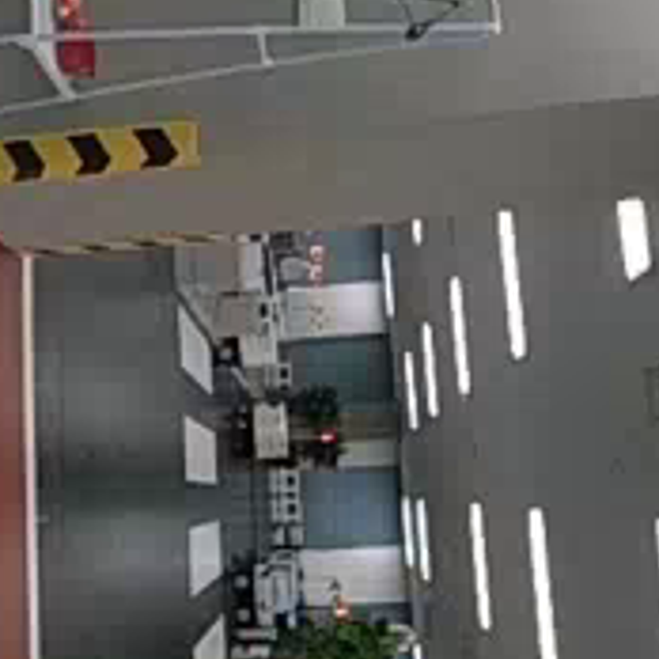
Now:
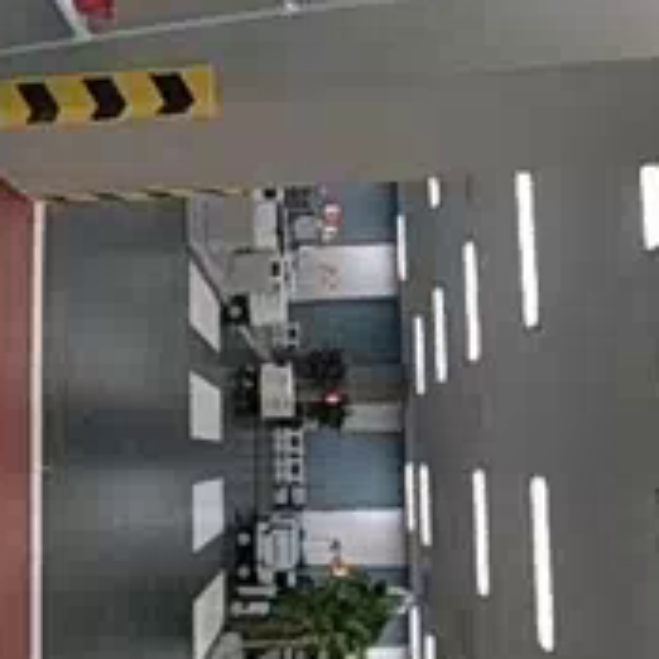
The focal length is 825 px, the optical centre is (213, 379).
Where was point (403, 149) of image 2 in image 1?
[388, 195]
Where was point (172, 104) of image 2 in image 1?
[156, 157]
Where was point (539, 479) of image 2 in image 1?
[536, 509]
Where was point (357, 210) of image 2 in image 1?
[342, 249]
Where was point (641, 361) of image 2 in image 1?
[629, 390]
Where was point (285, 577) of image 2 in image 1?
[285, 619]
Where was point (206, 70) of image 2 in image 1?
[188, 124]
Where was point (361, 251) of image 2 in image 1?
[348, 290]
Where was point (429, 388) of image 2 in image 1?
[423, 423]
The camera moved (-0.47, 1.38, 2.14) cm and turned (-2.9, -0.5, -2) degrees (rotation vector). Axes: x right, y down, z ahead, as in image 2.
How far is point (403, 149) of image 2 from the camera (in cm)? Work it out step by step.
Same point in image 1: (388, 195)
Lens distortion: small
Corrected for the turn = (388, 195) rotated by (2.9, 0.5, 2) degrees = (405, 157)
Disparity in y = 157 - 149 = 8 px, too small to triangulate
Depth by eye ≈ 258.2 cm
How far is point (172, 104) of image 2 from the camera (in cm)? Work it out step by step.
Same point in image 1: (156, 157)
Lens distortion: small
Corrected for the turn = (156, 157) rotated by (2.9, 0.5, 2) degrees = (171, 110)
Disparity in y = 110 - 104 = 6 px, too small to triangulate
Depth by eye ≈ 222.2 cm
